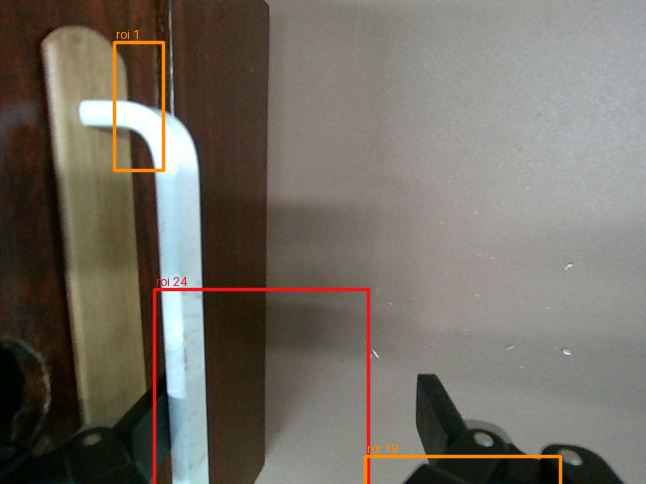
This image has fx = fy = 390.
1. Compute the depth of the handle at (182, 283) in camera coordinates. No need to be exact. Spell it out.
Twelve centimetres
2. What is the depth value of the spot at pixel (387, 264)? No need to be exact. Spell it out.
Twenty-six centimetres
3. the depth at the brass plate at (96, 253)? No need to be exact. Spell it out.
Thirteen centimetres
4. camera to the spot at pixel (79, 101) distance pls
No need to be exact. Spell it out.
Twelve centimetres
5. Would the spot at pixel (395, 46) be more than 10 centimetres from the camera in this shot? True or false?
True
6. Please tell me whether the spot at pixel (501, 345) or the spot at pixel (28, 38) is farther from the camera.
The spot at pixel (501, 345)
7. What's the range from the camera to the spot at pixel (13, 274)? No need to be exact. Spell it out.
Twelve centimetres
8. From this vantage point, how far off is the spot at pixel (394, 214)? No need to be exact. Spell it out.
Twenty-five centimetres
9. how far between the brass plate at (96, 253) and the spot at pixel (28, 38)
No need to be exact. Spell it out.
Seven centimetres
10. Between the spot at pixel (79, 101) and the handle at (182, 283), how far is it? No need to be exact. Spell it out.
Seven centimetres
